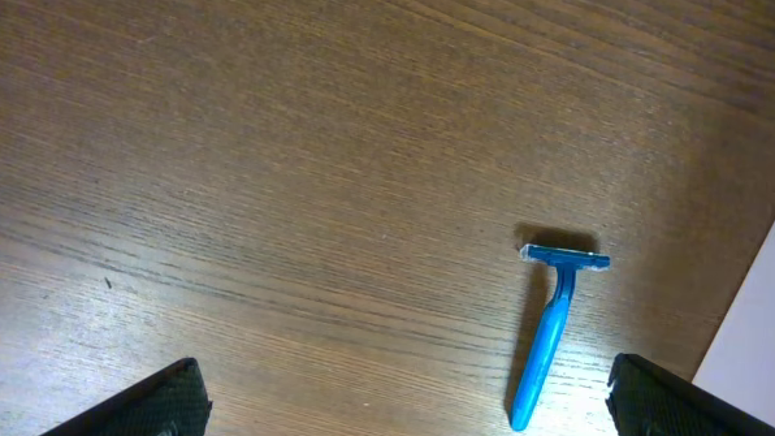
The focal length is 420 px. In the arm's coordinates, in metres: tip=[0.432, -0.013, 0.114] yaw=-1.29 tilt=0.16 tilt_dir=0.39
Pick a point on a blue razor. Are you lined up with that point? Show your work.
Blue razor: pixel (553, 326)
Where the gripper would land: (415, 224)
Error right in the picture: about 0.071 m
Error up in the picture: about -0.047 m
Picture right, in the arm's axes = (cos(yaw), sin(yaw)) = (cos(-1.29), sin(-1.29)) = (0.277, -0.961)
Picture up, in the arm's axes = (-sin(yaw), cos(yaw)) = (0.961, 0.277)
Move = error right * picture right + error up * picture up = 0.071 * (0.277, -0.961) + (-0.047) * (0.961, 0.277) = (-0.025, -0.081) m
Goal = tip + move = (0.432, -0.013) + (-0.025, -0.081) = (0.407, -0.094) m
Distance to move = sqrt((-0.025)^2 + (-0.081)^2) = 0.085 m
Lined up (within 0.02 m)? 0.085 >= 0.02, so no
